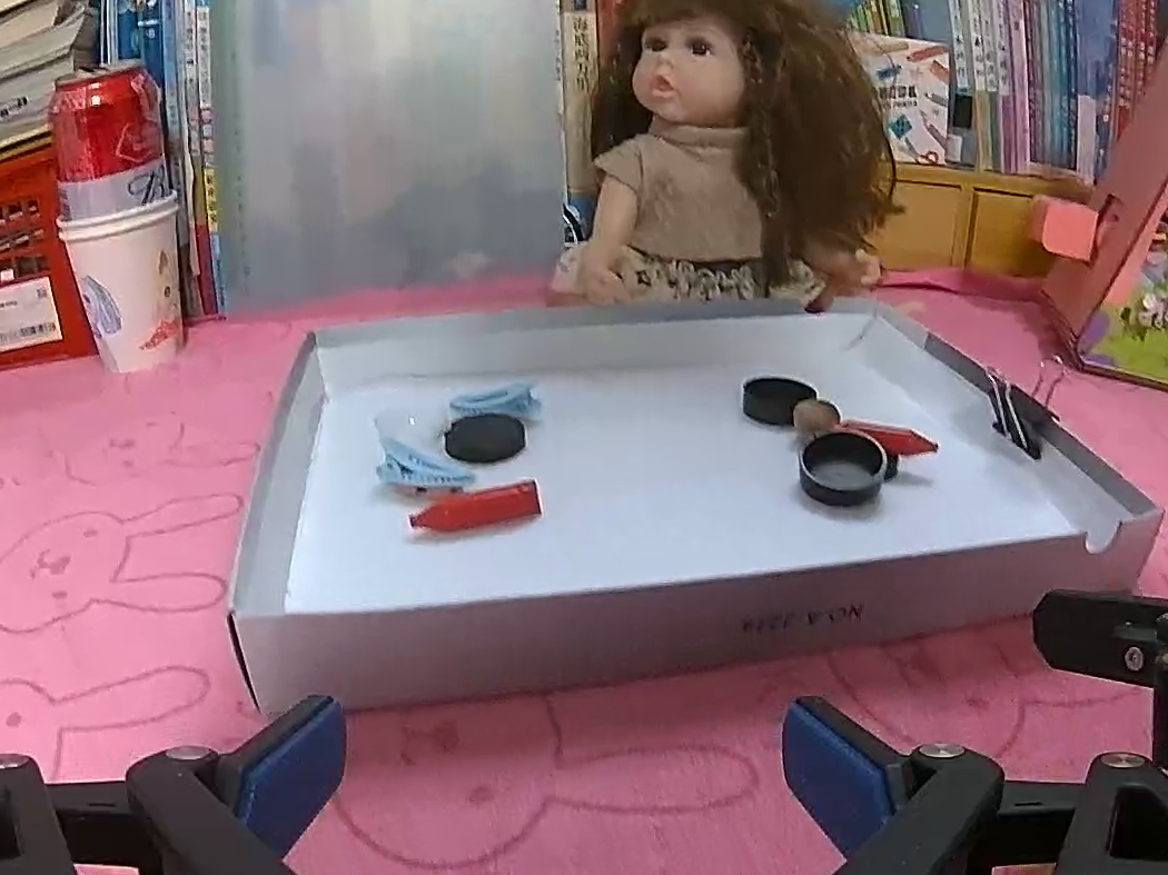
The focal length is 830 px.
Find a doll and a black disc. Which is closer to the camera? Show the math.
Doll: pixel (743, 160), depth ≈ 43.7 cm
Black disc: pixel (484, 436), depth ≈ 33.6 cm
Comparison: 33.6 < 43.7
Closer to the camera: black disc
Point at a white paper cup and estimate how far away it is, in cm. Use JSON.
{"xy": [126, 255], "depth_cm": 40.9}
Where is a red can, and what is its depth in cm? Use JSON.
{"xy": [107, 125], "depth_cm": 36.3}
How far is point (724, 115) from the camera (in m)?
0.421
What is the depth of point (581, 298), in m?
0.448
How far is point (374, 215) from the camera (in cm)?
50.5
